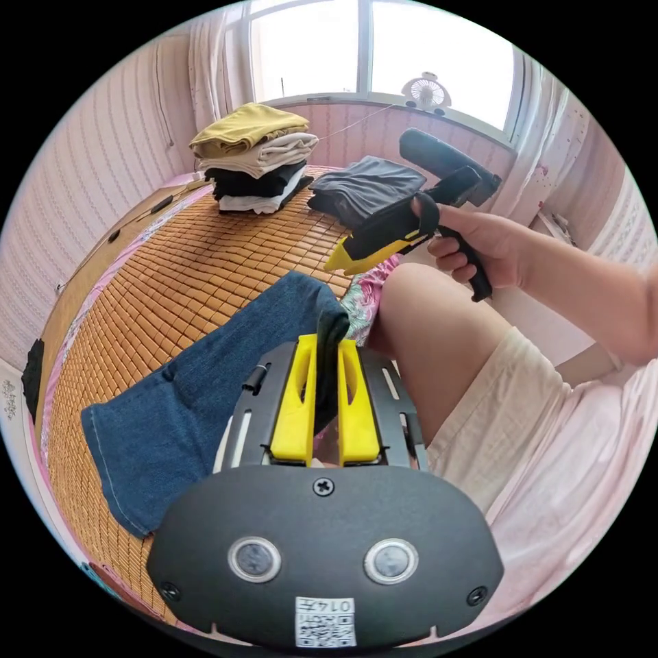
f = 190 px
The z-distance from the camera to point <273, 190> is 48.2 cm.
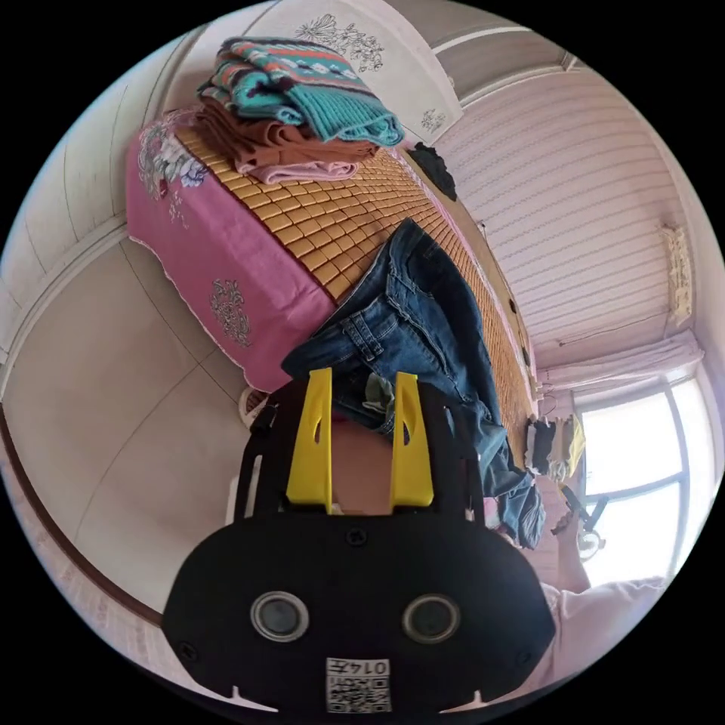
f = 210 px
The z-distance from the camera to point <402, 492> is 6.3 cm.
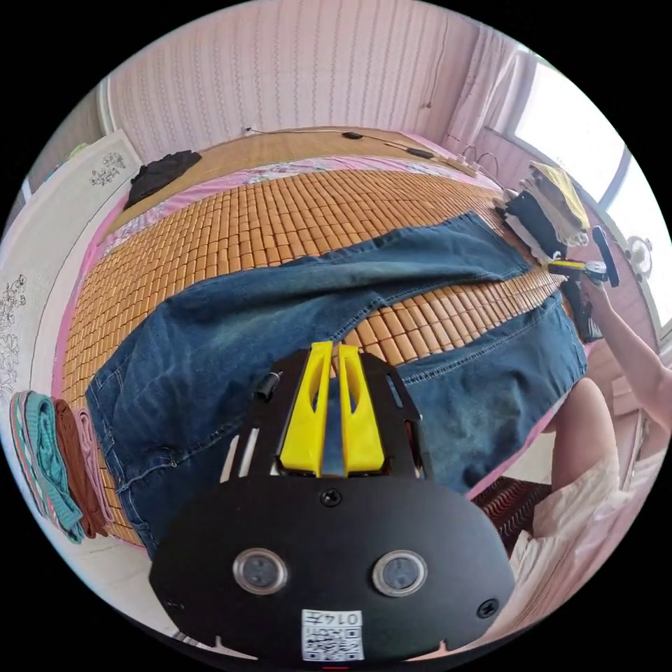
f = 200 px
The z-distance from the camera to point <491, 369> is 27.8 cm.
